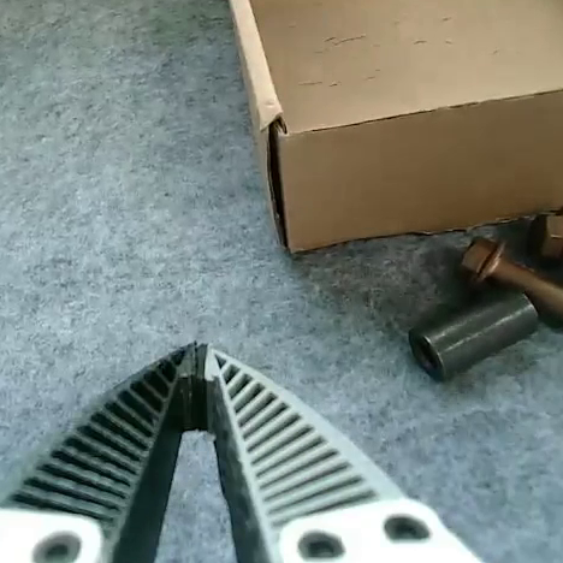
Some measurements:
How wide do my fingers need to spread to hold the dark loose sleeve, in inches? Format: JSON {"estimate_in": 0.7}
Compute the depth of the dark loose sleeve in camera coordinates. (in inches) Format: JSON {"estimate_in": 6.3}
